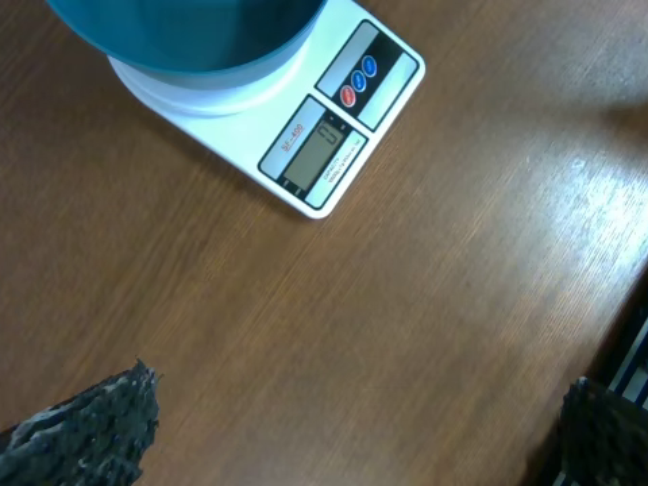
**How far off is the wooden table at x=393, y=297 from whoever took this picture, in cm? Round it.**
About 34cm from the camera.

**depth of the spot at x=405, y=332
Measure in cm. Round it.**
34cm, roughly.

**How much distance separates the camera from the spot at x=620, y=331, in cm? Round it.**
I'd estimate 35cm.

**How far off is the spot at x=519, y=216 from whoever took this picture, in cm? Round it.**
Close to 35cm.

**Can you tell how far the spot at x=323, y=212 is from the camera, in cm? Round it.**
It's roughly 33cm from the lens.

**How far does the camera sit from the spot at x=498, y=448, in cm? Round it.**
Its depth is about 34cm.

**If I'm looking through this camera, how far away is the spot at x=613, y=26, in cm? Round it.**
The depth is 36cm.

